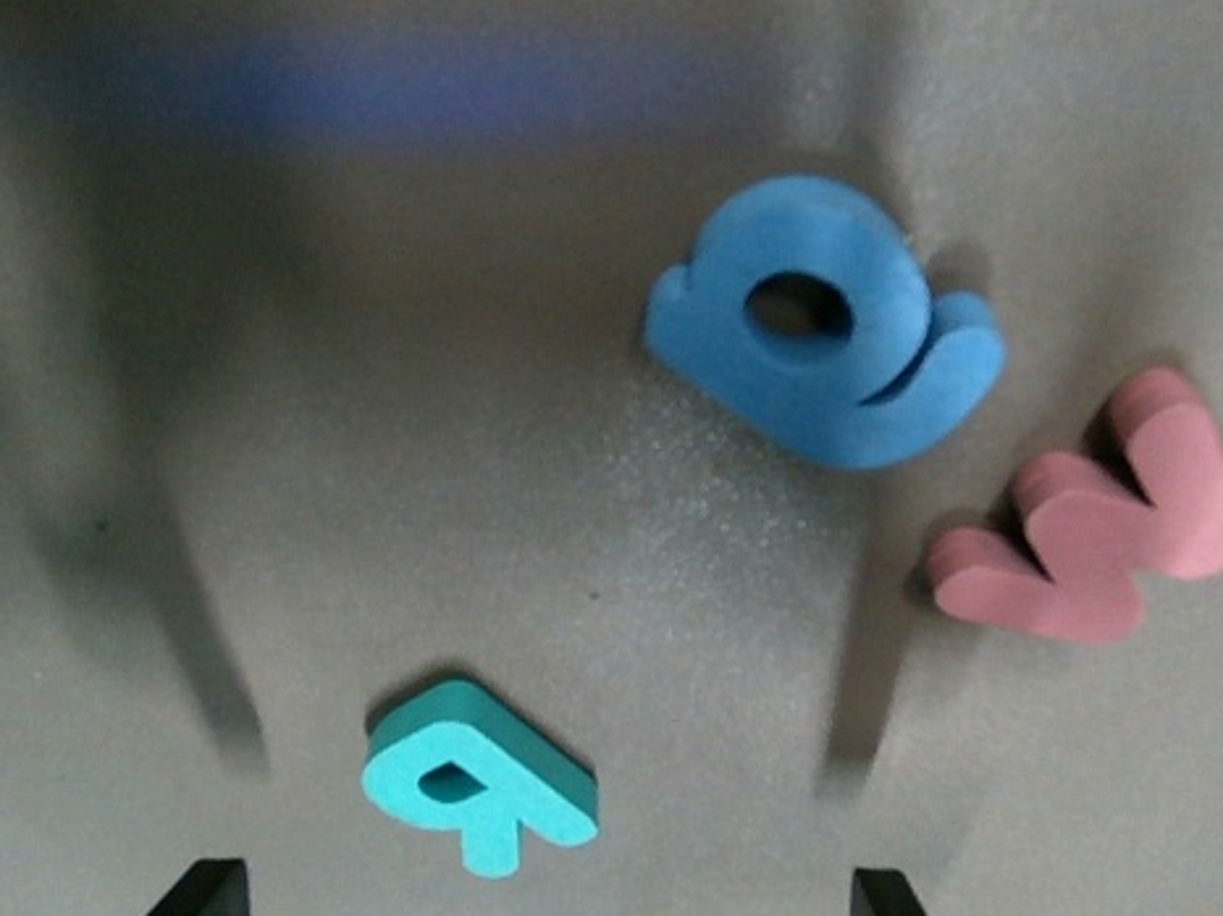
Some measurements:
### What's the span of the blue letter at 820,355 along its longest direction?
33 mm

### Distance, the teal letter at 478,780 to the blue letter at 820,355?
84 mm

### What is the distance between the camera and the blue letter at 820,355?
103 mm

### How wide must the gripper open to fit around the blue letter at 820,355?
24 mm

